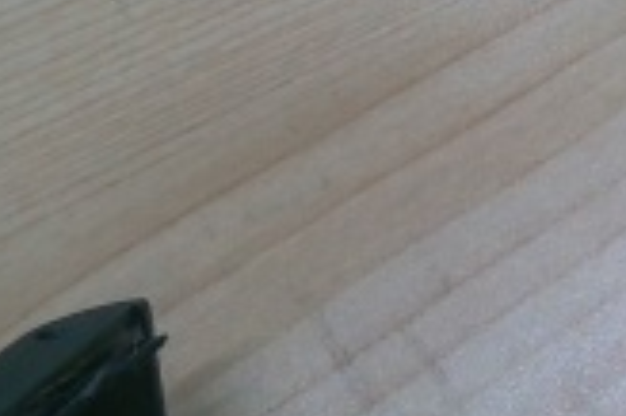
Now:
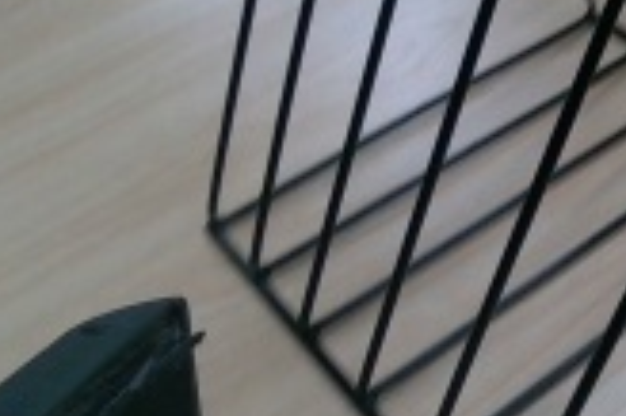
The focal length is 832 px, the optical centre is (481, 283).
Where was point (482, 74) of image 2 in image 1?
out of view
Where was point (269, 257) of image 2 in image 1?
out of view
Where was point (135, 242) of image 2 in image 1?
out of view
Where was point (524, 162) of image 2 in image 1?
out of view
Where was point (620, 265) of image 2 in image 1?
out of view
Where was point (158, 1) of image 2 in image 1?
out of view
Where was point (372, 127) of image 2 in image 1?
out of view
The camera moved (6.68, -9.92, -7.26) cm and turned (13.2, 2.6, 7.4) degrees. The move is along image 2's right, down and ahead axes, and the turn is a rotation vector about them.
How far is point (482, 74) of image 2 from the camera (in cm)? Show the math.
Match in image 1: out of view, so can't triangulate
Depth ≈ 34.2 cm
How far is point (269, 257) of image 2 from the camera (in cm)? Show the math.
Match in image 1: out of view, so can't triangulate
Depth ≈ 28.6 cm
